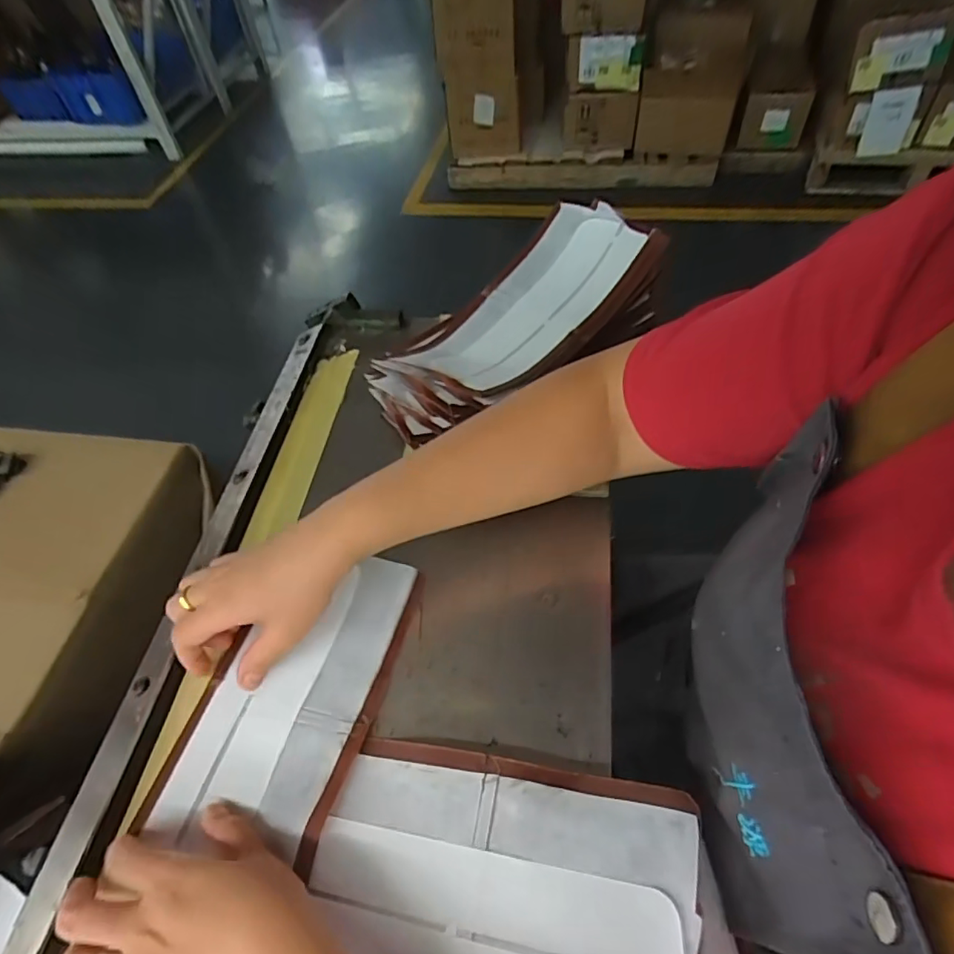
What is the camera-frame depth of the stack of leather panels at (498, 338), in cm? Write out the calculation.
Opposite edges: (404, 441), (658, 229)
True size across the line of sight ≈ 27.8 cm
Apparent size = √((658 − 404)² + (441 − 229)²) = 331 px
Focal length ≈ 550 px
Distance from the camera = focal length × true size ÷ apparent size = 550 × 27.8 ÷ 331 = 46.2 cm
